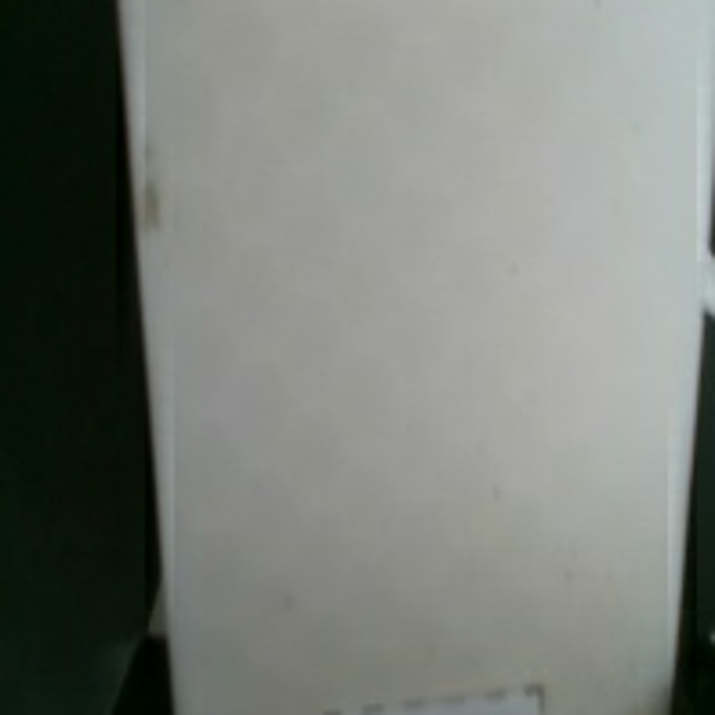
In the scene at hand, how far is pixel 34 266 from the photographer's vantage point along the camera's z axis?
0.22 m

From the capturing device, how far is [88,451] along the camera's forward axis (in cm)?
23.2

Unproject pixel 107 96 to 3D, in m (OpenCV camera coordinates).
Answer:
(-0.090, -0.053, 0.213)

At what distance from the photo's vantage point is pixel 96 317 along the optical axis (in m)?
0.22

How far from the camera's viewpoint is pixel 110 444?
0.762 ft

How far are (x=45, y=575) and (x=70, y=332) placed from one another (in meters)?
0.06

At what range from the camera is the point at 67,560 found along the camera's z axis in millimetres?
238

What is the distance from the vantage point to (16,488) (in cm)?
23.2

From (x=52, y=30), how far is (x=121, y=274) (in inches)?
2.05

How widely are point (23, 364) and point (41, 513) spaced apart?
35mm

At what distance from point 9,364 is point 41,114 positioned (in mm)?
55

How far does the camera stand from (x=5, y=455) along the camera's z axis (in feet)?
0.75

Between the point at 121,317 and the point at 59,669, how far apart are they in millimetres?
90

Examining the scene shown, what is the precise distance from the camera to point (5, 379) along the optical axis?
0.739 feet

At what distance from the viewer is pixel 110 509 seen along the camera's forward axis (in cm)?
23.6

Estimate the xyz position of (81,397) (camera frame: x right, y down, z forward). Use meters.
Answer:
(-0.107, 0.009, 0.229)

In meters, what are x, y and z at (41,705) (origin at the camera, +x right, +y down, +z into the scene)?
(-0.132, 0.082, 0.246)

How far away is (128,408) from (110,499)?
0.076 feet
